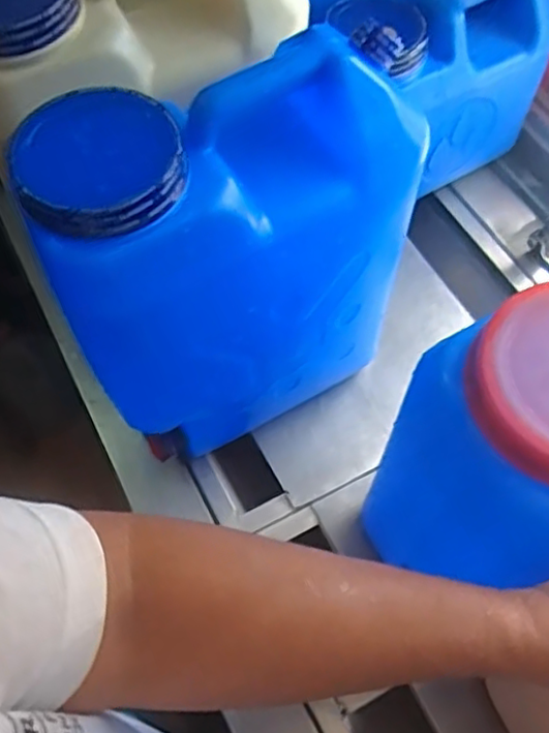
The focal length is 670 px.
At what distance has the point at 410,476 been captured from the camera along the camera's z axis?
557 mm

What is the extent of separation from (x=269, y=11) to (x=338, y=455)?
18.64 inches

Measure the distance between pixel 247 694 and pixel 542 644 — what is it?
14.9cm

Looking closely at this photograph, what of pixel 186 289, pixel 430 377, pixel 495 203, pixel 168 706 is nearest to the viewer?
pixel 168 706

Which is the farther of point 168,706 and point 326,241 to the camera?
point 326,241

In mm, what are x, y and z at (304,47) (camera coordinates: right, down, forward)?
(22, -239, 515)

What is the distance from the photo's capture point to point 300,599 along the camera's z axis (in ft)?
1.052

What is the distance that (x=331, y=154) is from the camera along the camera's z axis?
53.4 cm

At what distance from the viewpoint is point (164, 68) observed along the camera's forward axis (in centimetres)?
60.8

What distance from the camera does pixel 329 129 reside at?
529 mm

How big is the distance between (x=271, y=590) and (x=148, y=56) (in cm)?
48.2

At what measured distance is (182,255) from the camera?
0.483m

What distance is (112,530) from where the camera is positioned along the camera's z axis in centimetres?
31.3

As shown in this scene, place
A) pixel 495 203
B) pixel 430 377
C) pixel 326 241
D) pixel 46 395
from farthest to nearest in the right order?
pixel 46 395 → pixel 495 203 → pixel 326 241 → pixel 430 377

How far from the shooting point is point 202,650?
30.3 centimetres

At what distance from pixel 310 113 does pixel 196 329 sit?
0.188 metres

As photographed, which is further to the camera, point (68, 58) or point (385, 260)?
point (385, 260)

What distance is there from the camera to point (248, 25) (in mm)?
607

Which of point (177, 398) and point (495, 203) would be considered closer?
point (177, 398)

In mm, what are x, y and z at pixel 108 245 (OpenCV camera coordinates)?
(-114, -82, 463)

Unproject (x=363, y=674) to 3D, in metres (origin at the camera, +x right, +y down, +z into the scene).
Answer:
(0.044, 0.153, 0.330)

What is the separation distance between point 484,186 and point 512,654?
0.780 metres

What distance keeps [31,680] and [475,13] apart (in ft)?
2.805
